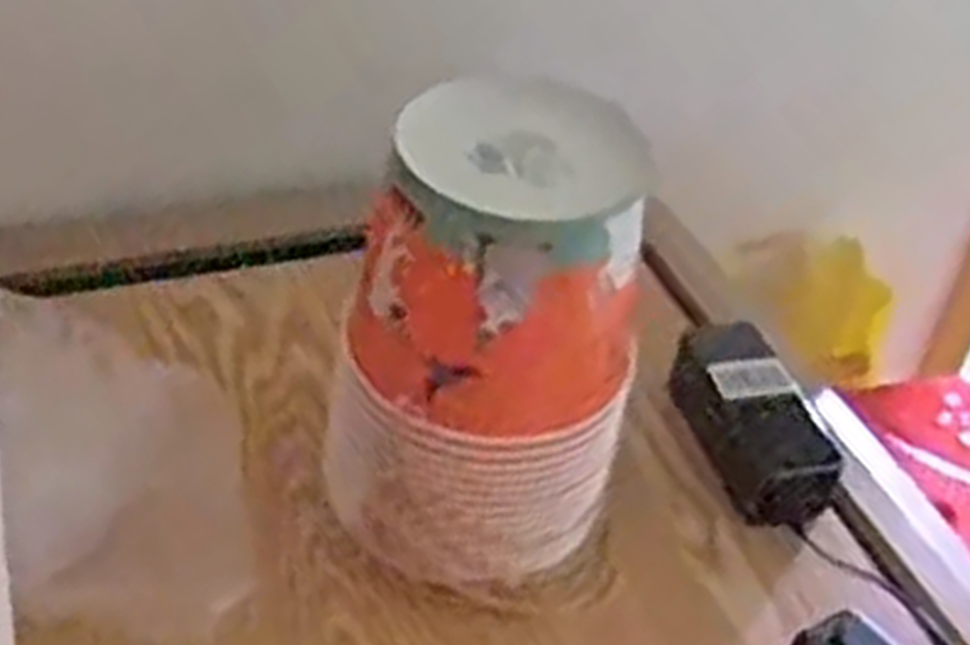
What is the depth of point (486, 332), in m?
0.712
